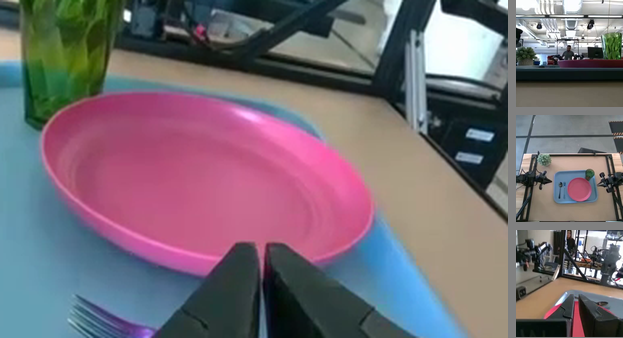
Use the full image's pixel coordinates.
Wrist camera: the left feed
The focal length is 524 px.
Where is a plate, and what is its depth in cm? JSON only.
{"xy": [210, 178], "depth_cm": 42.9}
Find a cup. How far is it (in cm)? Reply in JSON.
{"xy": [70, 16], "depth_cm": 40.7}
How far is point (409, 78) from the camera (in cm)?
71.8
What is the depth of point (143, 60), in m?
0.657
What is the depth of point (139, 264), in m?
0.325
